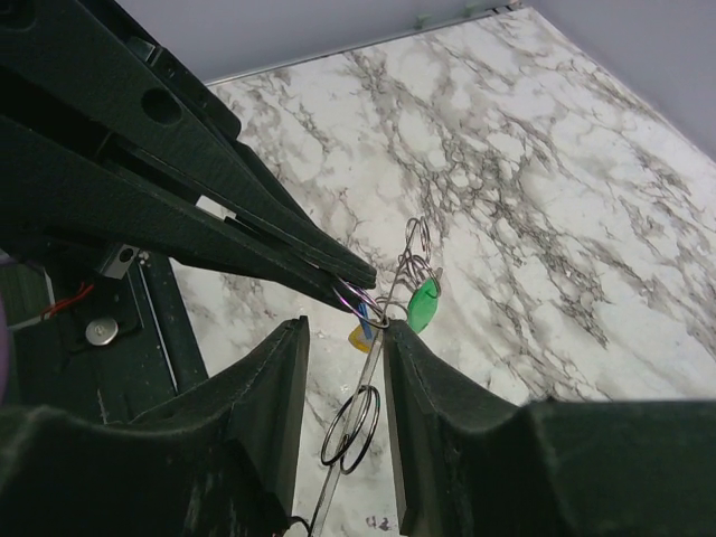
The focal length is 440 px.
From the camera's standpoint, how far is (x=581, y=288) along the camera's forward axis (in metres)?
0.490

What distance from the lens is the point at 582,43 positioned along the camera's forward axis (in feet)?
2.371

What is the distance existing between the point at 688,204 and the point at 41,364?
765 mm

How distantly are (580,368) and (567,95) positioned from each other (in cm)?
43.1

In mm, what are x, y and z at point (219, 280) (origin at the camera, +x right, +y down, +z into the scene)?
(-152, 9, 469)

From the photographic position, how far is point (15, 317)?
0.434 meters

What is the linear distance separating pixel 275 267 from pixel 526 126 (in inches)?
23.04

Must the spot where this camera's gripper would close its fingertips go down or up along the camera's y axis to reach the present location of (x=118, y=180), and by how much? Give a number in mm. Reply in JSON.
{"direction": "up", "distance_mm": 42}

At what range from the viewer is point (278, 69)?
0.647 m

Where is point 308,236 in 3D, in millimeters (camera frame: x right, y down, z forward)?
(-16, -11, 135)

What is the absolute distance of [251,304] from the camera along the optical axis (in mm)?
457

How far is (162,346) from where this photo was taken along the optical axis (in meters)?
0.435

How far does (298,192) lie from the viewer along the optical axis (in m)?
0.533

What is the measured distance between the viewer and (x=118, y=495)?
46 mm

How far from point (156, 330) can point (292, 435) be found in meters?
0.364

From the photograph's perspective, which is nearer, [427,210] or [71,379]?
[71,379]

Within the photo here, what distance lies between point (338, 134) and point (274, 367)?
52.4 centimetres

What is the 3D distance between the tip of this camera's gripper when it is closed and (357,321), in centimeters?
30.2

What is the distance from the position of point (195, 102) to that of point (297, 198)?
0.376 m

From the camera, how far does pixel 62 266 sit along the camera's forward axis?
43.3 centimetres

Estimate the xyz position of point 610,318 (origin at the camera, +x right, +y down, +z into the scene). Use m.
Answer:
(0.271, 0.051, 0.473)

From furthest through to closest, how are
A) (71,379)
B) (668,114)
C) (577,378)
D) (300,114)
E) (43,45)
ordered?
(668,114), (300,114), (577,378), (71,379), (43,45)

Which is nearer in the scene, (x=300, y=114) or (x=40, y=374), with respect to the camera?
(x=40, y=374)

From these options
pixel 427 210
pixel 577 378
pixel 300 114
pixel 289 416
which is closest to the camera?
pixel 289 416

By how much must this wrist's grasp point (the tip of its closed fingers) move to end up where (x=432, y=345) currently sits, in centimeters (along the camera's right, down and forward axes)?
(7.8, 5.5, 29.7)

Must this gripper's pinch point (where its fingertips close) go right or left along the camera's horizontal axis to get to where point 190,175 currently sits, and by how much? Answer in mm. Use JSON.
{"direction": "left", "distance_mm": 40}

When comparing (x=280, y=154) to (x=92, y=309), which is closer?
(x=92, y=309)
